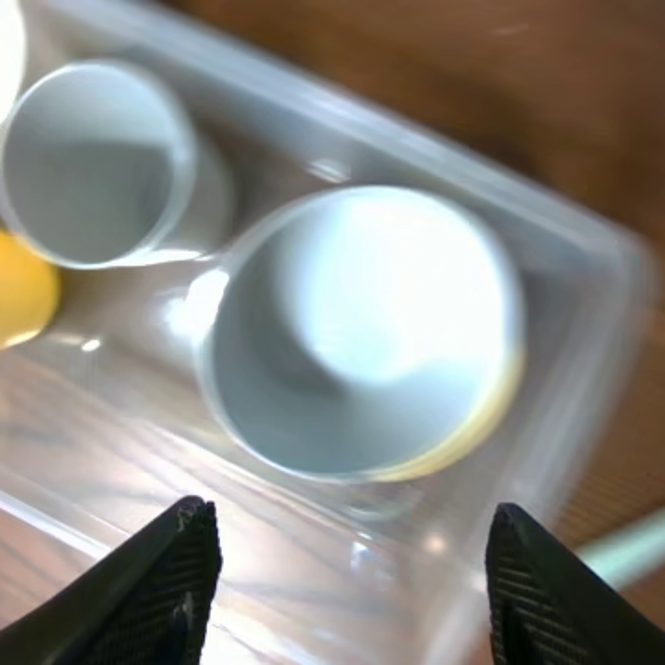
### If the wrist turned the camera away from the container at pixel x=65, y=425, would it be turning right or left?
right

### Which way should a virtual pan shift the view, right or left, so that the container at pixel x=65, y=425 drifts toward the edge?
right

